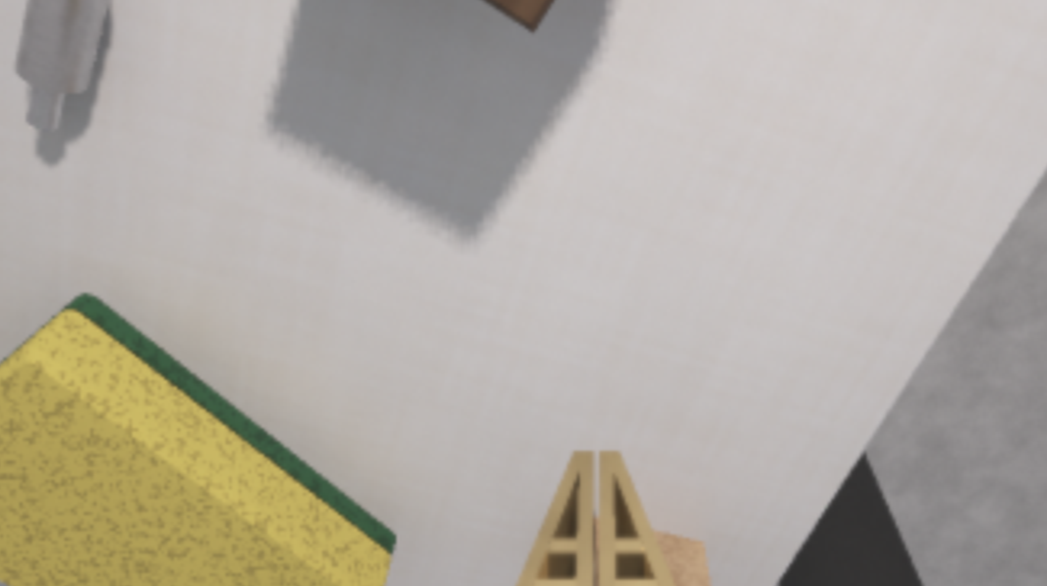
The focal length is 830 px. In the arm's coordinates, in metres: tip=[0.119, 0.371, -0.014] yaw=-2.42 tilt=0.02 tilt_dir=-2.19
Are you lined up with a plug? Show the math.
Plug: pixel (62, 30)
Spot straight below the gripper: (591, 243)
Offset right in the picture ≈ -0.094 m
Offset up in the picture ≈ 0.048 m
Picture right, in the arm's axes = (cos(yaw), sin(yaw)) = (cos(-2.42), sin(-2.42)) = (-0.751, -0.661)
Picture up, in the arm's axes = (-sin(yaw), cos(yaw)) = (0.661, -0.751)
Move = offset right · picture right + offset up · picture up = -0.094 · (-0.751, -0.661) + 0.048 · (0.661, -0.751) = (0.102, 0.026) m
New position = tip + move = (0.119, 0.371) + (0.102, 0.026) = (0.221, 0.397) m
Distance to move = √(0.102² + 0.026²) = 0.105 m
Lined up (within 0.02 m)? 0.105 ≥ 0.02, so no
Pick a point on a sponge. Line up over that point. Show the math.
Sponge: pixel (140, 507)
Spot straight below the gripper: (591, 243)
Offset right in the picture ≈ -0.101 m
Offset up in the picture ≈ -0.054 m
Picture right, in the arm's axes = (cos(yaw), sin(yaw)) = (cos(-2.42), sin(-2.42)) = (-0.751, -0.661)
Picture up, in the arm's axes = (-sin(yaw), cos(yaw)) = (0.661, -0.751)
Move = offset right · picture right + offset up · picture up = -0.101 · (-0.751, -0.661) + (-0.054) · (0.661, -0.751) = (0.040, 0.107) m
New position = tip + move = (0.119, 0.371) + (0.040, 0.107) = (0.159, 0.478) m
Distance to move = √(0.040² + 0.107²) = 0.114 m
Already lined up (within 0.02 m)? 0.114 ≥ 0.02, so no
